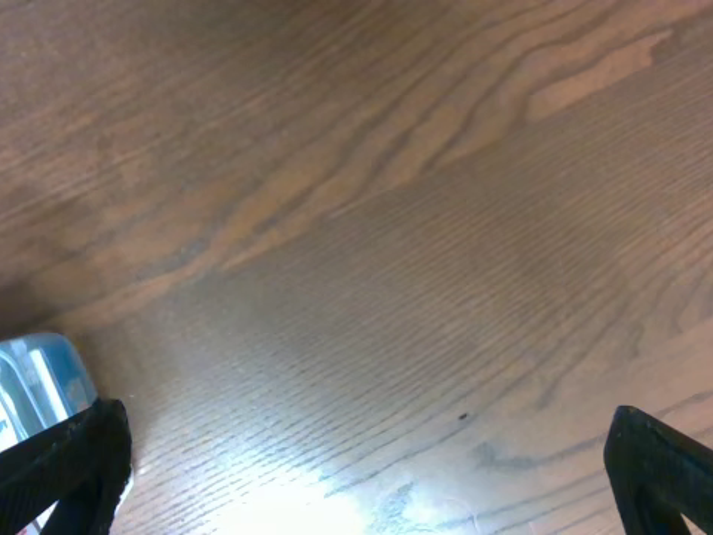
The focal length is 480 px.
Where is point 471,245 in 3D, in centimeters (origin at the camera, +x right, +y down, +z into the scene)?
(7.6, -1.4, 31.8)

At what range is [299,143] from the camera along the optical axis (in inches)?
11.99

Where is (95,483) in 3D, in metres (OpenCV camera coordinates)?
(-0.046, 0.038, 0.086)

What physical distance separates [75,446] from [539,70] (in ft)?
1.093

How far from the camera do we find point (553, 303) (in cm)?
32.5

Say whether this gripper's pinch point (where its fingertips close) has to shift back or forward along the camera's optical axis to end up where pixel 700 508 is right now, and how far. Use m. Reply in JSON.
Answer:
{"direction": "back", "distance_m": 0.026}

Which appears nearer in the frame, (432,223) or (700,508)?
(700,508)

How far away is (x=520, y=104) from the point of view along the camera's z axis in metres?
0.317

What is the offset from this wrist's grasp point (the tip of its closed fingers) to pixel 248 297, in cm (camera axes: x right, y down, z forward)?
(-7.0, -1.5, 21.1)

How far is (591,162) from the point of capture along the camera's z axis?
0.323 meters

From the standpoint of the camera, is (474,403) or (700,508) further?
(474,403)

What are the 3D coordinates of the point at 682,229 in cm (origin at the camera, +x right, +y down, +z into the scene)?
(23.0, -2.7, 33.2)

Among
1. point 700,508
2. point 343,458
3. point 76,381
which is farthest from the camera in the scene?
point 343,458

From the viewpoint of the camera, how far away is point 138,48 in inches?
11.54

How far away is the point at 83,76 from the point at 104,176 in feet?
0.199

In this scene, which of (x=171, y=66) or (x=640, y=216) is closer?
(x=171, y=66)

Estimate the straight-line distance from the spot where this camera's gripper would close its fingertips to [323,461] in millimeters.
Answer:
239

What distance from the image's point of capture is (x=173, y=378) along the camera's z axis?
0.303 metres

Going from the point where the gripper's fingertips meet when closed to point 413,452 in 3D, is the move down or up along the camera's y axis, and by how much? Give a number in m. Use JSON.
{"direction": "down", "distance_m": 0.089}

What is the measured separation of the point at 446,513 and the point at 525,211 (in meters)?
0.210

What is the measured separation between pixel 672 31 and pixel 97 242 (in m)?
0.406

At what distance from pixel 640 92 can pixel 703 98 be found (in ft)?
0.157

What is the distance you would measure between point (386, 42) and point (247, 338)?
0.209 metres

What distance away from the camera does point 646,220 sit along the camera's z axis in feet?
1.080

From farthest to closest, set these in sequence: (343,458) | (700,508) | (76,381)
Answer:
1. (343,458)
2. (76,381)
3. (700,508)

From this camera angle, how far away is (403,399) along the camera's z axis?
31.8 cm

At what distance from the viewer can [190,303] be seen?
30.2 cm
